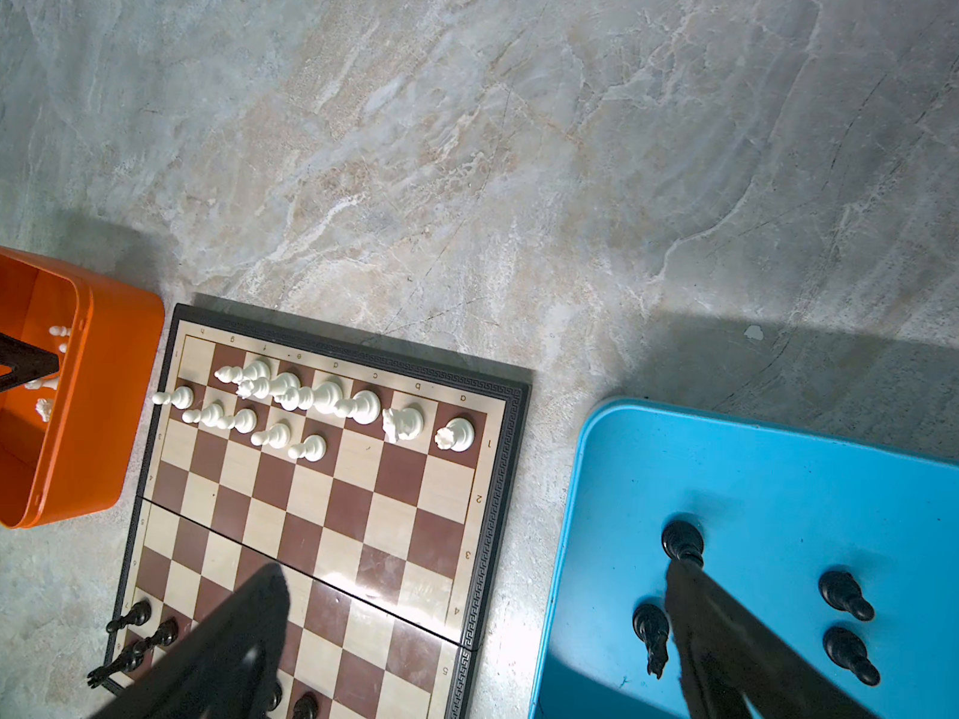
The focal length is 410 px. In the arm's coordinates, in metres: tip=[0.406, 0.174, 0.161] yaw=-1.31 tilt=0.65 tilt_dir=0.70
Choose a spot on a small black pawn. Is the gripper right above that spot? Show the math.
Small black pawn: pixel (843, 645)
Spot straight below the gripper: (548, 474)
Error right in the image ≈ 0.133 m
Error up in the image ≈ -0.065 m
Image right, in the arm's axes = (cos(yaw), sin(yaw)) = (cos(-1.31), sin(-1.31)) = (0.258, -0.966)
Image up, in the arm's axes = (-sin(yaw), cos(yaw)) = (0.966, 0.258)
Move = error right × image right + error up × image up = 0.133 × (0.258, -0.966) + (-0.065) × (0.966, 0.258) = (-0.028, -0.145) m
Target = tip + move = (0.406, 0.174) + (-0.028, -0.145) = (0.378, 0.029) m
Length of the move = √((-0.028)² + (-0.145)²) = 0.148 m
Lined up (within 0.02 m)? 0.148 ≥ 0.02, so no
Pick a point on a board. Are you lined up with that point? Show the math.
Board: pixel (376, 522)
Spot straight below the gripper: (548, 474)
Error right in the image ≈ -0.107 m
Error up in the image ≈ -0.032 m
Image right, in the arm's axes = (cos(yaw), sin(yaw)) = (cos(-1.31), sin(-1.31)) = (0.258, -0.966)
Image up, in the arm's axes = (-sin(yaw), cos(yaw)) = (0.966, 0.258)
Move = error right × image right + error up × image up = -0.107 × (0.258, -0.966) + (-0.032) × (0.966, 0.258) = (-0.059, 0.095) m
Target = tip + move = (0.406, 0.174) + (-0.059, 0.095) = (0.347, 0.269) m
Length of the move = √((-0.059)² + 0.095²) = 0.112 m
Lined up (within 0.02 m)? 0.112 ≥ 0.02, so no
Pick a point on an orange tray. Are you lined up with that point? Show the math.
Orange tray: pixel (40, 473)
Spot straight below the gripper: (548, 474)
Error right in the image ≈ -0.360 m
Error up in the image ≈ -0.007 m
Image right, in the arm's axes = (cos(yaw), sin(yaw)) = (cos(-1.31), sin(-1.31)) = (0.258, -0.966)
Image up, in the arm's axes = (-sin(yaw), cos(yaw)) = (0.966, 0.258)
Move = error right × image right + error up × image up = -0.360 × (0.258, -0.966) + (-0.007) × (0.966, 0.258) = (-0.100, 0.346) m
Target = tip + move = (0.406, 0.174) + (-0.100, 0.346) = (0.306, 0.520) m
Length of the move = √((-0.100)² + 0.346²) = 0.360 m
Lined up (within 0.02 m)? 0.360 ≥ 0.02, so no
